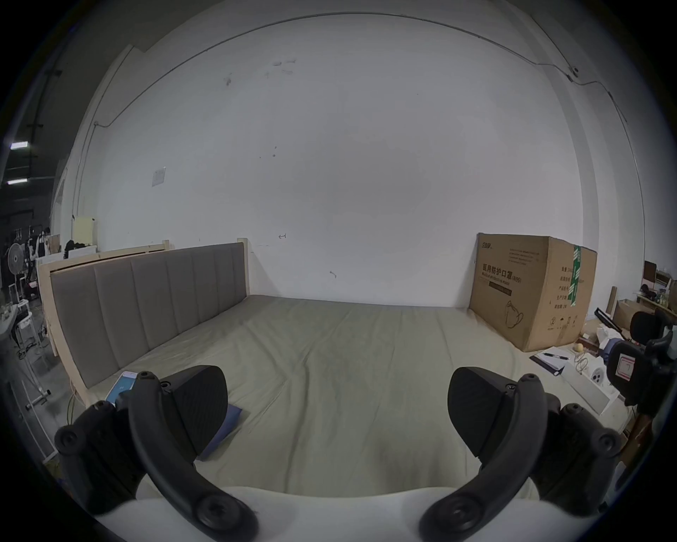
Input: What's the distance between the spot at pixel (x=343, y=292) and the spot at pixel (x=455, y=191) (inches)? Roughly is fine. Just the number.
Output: 38
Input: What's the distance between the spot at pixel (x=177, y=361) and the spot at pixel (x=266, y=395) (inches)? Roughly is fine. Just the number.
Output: 14
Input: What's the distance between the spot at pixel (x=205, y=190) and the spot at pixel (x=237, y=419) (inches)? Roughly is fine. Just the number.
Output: 60
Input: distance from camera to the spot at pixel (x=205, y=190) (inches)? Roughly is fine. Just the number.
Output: 48
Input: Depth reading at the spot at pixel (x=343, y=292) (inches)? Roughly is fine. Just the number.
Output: 49
